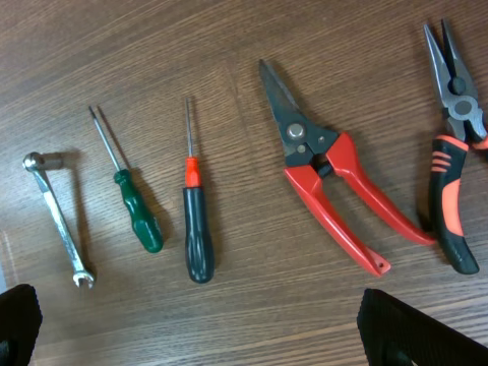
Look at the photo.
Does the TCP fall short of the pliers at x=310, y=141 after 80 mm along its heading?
yes
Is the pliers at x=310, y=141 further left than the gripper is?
no
